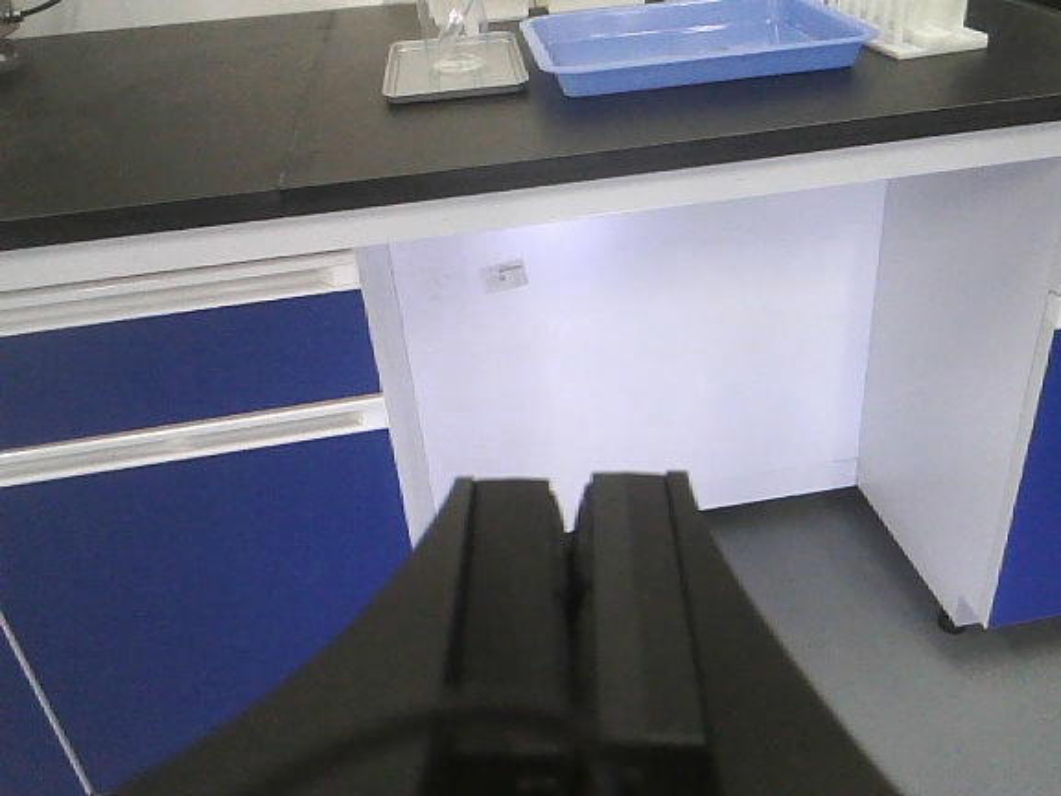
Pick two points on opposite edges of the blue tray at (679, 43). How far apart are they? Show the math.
Real size ~ 32.9 cm
Endpoints: (534, 58), (865, 24)
Size in pixels = sqrt((865 - 534)**2 + (58 - 24)**2) = 333 px
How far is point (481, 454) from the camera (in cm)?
131.0
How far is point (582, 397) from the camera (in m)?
1.295
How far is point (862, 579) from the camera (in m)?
1.303
